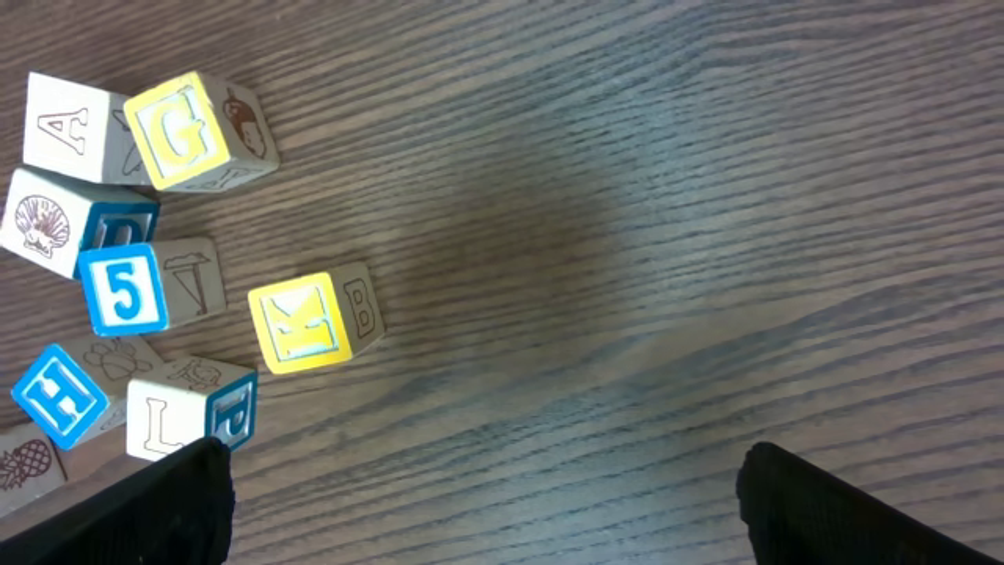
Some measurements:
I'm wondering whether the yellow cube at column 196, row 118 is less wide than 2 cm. No.
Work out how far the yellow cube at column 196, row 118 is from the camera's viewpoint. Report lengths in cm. About 15.8 cm.
